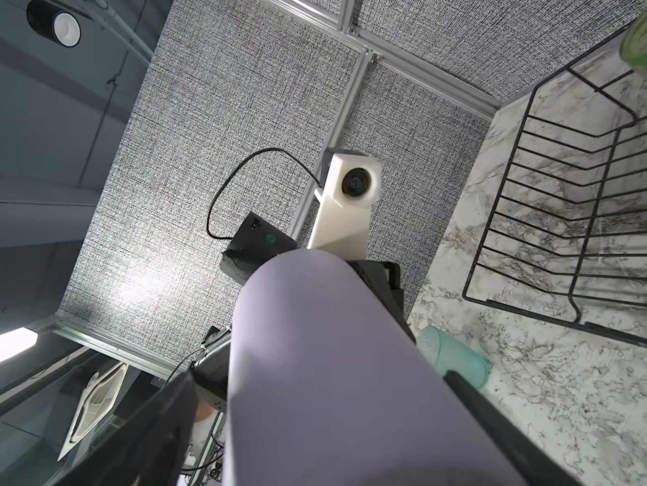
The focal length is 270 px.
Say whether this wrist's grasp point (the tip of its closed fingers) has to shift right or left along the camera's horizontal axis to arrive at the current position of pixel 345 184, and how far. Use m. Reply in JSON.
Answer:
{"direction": "right", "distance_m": 0.019}

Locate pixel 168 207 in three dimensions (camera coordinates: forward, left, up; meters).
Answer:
(0.771, 0.451, 0.098)

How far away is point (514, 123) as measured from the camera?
0.643 m

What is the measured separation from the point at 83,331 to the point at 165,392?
951 millimetres

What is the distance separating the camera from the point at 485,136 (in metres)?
0.823

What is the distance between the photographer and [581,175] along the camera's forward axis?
0.431m

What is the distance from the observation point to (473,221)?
2.149 ft

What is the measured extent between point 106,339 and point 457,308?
3.076 ft

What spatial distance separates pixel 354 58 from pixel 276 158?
354 mm

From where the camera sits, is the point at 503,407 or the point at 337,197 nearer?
the point at 337,197

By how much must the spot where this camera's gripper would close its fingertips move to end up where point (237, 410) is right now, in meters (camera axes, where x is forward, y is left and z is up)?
(-0.021, 0.020, 0.004)

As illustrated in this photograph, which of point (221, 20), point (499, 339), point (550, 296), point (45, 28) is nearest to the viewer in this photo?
point (550, 296)

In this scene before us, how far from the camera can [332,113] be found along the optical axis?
78.7 centimetres

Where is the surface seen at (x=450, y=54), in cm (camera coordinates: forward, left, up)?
(70.2, -33.0, 46.0)

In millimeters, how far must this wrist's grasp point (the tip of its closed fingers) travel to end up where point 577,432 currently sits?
390

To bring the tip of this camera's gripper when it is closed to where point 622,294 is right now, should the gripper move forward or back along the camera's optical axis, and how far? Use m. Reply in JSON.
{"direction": "forward", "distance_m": 0.229}

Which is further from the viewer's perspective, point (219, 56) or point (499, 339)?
point (219, 56)

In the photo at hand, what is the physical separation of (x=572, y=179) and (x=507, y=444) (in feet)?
1.762

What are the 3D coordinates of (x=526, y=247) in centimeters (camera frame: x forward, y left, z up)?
(48.0, -34.9, -0.6)

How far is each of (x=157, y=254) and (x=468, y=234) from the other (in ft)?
2.746

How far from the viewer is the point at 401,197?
2.690ft

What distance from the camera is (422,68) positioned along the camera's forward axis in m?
0.769

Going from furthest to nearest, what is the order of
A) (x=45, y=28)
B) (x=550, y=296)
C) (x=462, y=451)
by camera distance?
(x=45, y=28), (x=550, y=296), (x=462, y=451)

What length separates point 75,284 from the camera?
2.509 ft

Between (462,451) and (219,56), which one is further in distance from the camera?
(219,56)

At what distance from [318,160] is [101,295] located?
730mm

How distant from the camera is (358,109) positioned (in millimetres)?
795
